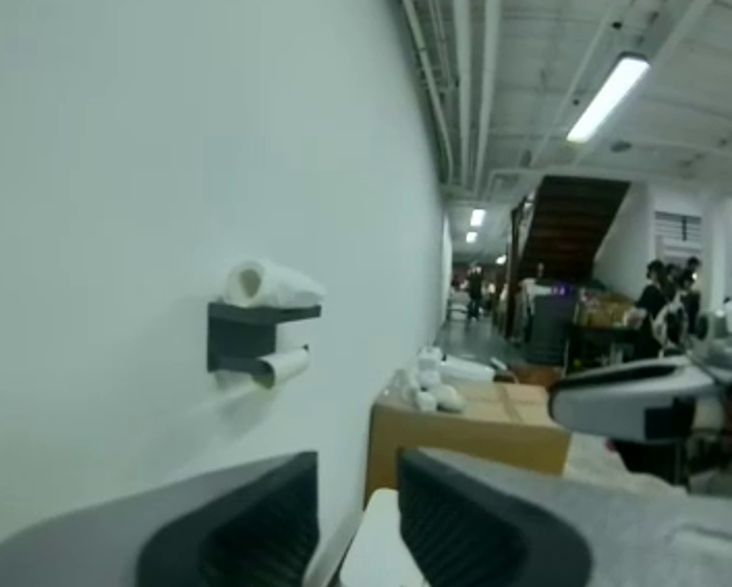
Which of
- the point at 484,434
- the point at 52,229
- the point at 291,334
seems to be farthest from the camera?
the point at 484,434

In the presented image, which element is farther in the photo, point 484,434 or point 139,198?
point 484,434

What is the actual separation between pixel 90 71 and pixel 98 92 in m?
0.021

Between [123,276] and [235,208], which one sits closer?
[123,276]

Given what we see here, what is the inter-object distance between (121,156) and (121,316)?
0.153 metres

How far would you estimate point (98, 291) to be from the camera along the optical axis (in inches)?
8.69

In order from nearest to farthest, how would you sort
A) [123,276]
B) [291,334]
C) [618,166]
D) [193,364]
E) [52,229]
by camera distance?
1. [52,229]
2. [123,276]
3. [193,364]
4. [291,334]
5. [618,166]

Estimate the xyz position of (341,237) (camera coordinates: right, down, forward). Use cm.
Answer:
(-6.3, -14.4, 78.8)

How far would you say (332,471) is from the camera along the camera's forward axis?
31.10 inches

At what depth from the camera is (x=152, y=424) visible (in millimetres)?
274

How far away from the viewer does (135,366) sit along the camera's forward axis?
25.9cm

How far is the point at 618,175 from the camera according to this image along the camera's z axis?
3161mm

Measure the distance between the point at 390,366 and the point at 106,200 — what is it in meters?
1.312

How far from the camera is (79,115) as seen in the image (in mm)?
183

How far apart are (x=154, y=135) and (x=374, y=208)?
2.719 feet

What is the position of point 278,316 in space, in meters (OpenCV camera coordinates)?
(-0.116, 0.030, 0.404)

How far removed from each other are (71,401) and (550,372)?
12.316 feet

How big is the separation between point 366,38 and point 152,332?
1.149 metres

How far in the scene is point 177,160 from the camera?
299 millimetres

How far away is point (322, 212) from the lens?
675 mm

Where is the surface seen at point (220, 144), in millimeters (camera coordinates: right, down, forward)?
(-189, -200, 366)

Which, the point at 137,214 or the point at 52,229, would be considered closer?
the point at 52,229

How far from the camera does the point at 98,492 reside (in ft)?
0.659
